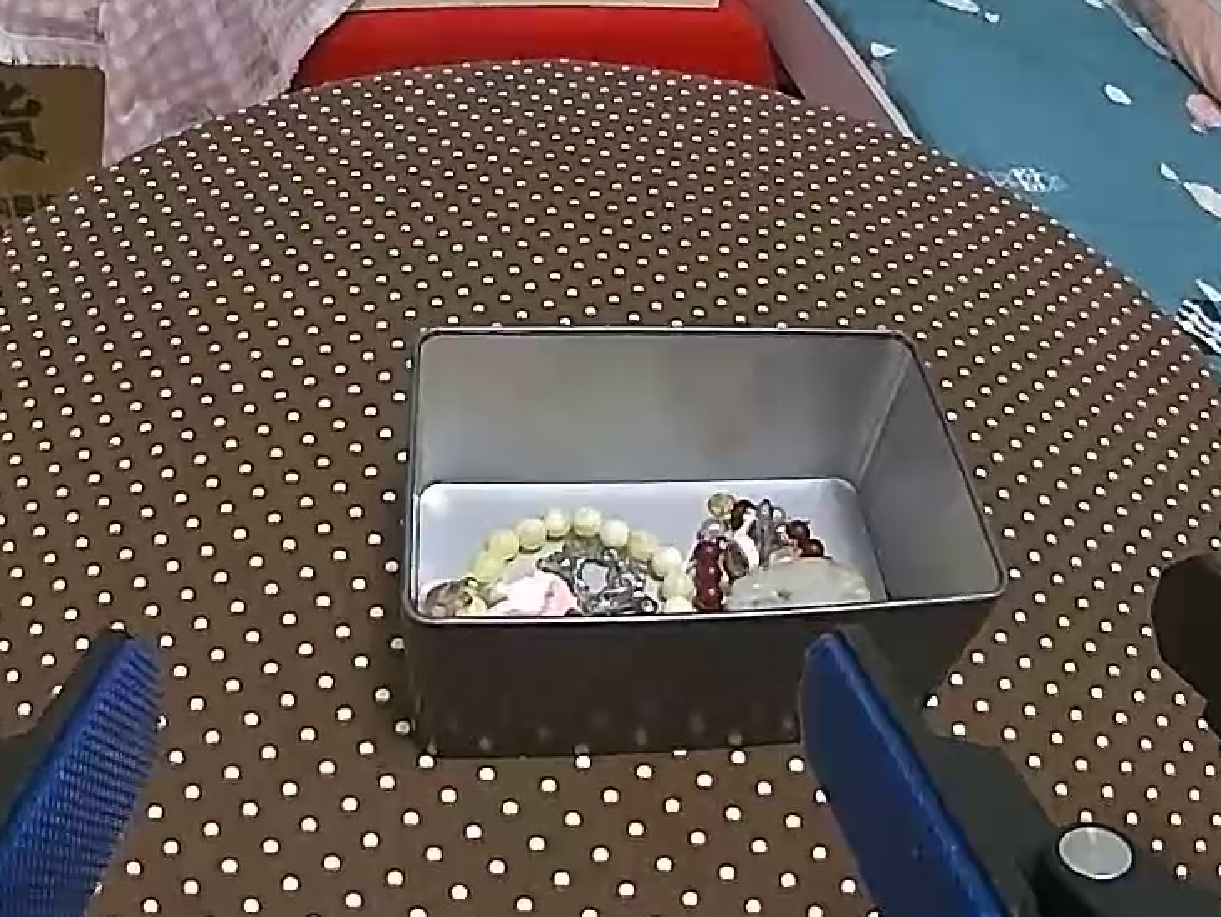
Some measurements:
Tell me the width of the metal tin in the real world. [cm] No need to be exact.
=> 12cm
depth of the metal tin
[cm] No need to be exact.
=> 31cm
